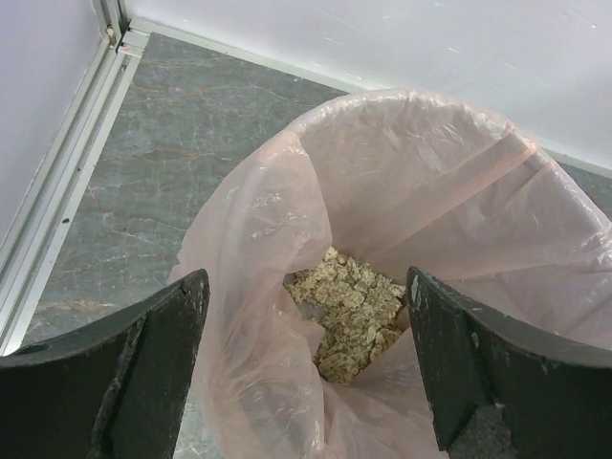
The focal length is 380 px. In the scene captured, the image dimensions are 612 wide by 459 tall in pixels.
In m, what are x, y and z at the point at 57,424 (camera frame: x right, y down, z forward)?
(-0.043, 0.033, 0.063)

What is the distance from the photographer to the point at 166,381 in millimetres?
107

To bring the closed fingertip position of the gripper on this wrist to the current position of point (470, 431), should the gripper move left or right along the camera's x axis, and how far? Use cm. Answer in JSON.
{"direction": "right", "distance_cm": 4.0}

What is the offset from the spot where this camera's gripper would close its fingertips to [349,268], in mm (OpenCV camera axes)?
(46, 25, 287)

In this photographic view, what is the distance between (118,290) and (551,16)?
0.607m

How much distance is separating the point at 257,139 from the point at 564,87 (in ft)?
1.517

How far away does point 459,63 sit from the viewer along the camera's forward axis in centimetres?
54.2

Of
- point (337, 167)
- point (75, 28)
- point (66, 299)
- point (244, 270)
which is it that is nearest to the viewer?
point (244, 270)

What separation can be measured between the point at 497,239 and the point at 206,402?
24.0cm

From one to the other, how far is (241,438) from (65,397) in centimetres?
10.1

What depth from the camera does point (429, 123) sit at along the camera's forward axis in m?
0.240

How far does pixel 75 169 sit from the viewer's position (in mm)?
443

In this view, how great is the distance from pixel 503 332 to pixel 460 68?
1.847 ft

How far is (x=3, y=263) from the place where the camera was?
1.314ft

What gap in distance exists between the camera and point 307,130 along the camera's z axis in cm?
20.4

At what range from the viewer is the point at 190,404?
38.0cm

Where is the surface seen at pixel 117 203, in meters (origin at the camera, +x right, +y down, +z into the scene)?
(-0.222, -0.031, 0.425)

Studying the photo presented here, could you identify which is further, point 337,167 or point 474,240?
point 474,240

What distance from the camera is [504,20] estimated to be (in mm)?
476

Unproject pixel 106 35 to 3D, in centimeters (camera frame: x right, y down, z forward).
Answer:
(-29.3, -27.8, 52.9)

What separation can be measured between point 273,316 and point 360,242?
9.17 inches

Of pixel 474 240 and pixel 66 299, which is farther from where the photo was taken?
pixel 66 299

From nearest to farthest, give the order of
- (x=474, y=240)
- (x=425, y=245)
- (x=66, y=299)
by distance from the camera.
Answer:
(x=474, y=240) < (x=425, y=245) < (x=66, y=299)

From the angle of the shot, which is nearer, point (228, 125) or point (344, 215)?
point (344, 215)

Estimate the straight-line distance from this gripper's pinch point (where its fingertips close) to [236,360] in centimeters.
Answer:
4.4

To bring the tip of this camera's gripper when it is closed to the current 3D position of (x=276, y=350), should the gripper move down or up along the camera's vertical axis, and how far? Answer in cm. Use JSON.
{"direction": "down", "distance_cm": 3.3}

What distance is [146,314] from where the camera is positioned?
0.098 metres
